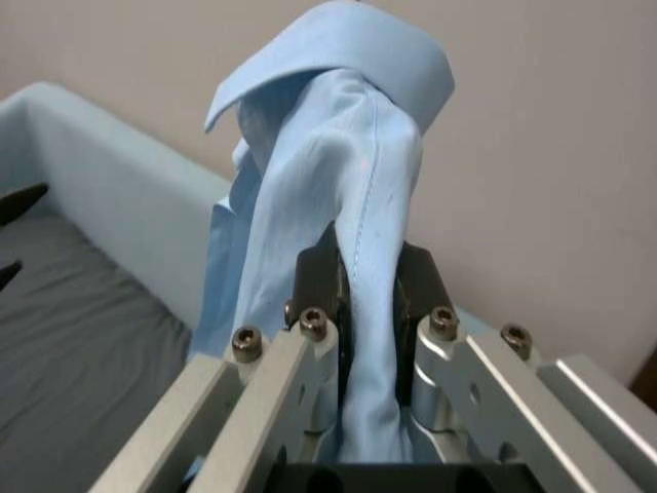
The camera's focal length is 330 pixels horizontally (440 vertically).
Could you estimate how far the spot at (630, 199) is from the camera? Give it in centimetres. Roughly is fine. 49 centimetres
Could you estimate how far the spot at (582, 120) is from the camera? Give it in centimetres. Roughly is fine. 49 centimetres
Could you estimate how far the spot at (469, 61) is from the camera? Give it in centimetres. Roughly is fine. 55 centimetres
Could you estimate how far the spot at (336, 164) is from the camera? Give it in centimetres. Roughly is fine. 14 centimetres
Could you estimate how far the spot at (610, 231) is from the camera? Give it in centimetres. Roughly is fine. 52 centimetres
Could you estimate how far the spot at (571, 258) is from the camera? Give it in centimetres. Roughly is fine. 56 centimetres
